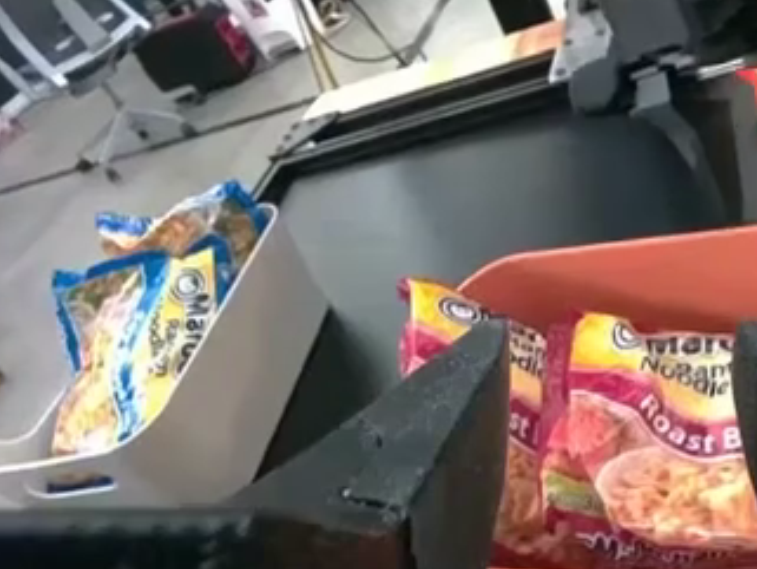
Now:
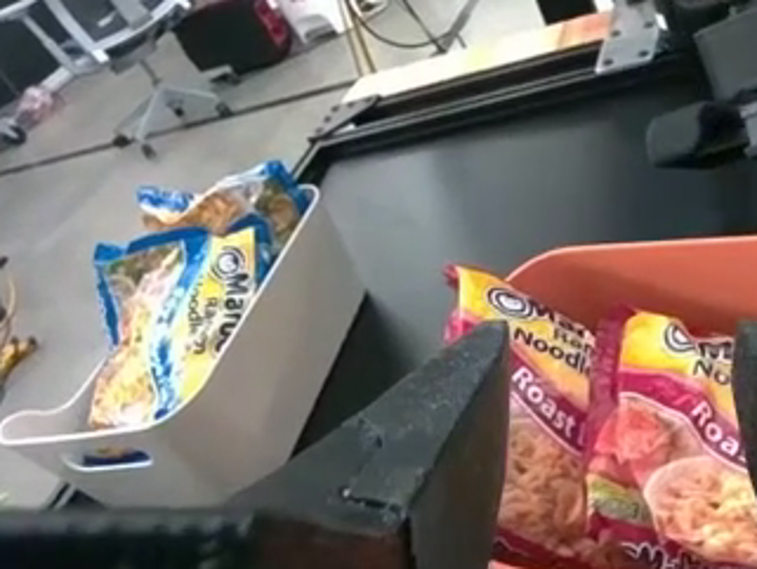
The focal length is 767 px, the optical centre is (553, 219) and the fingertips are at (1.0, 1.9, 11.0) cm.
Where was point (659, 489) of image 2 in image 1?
[610, 481]
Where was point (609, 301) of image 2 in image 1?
[558, 304]
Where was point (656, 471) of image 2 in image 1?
[607, 463]
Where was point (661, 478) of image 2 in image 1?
[612, 469]
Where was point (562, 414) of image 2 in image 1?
[516, 415]
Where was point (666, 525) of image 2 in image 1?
[618, 514]
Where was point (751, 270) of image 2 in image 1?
[690, 267]
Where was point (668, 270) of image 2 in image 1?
[612, 271]
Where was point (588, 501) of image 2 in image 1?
[543, 496]
